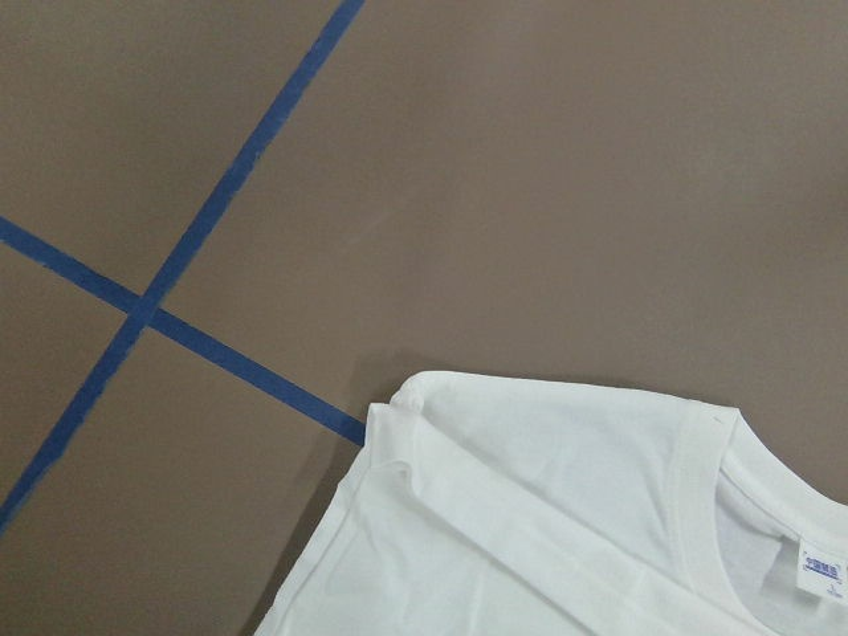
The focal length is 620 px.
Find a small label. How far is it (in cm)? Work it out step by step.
Pixel: (819, 569)
Edges: (815, 594), (831, 552)
Size in pixels = √((831 - 815)² + (594 - 552)²) = 45 px
Physical size ≈ 2.3 cm
Depth = focal length · physical size / size in pixels = 620 · 2.3 / 45 = 31.7 cm
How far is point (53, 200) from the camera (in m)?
0.285
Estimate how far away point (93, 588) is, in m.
0.268
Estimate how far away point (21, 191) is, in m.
0.283
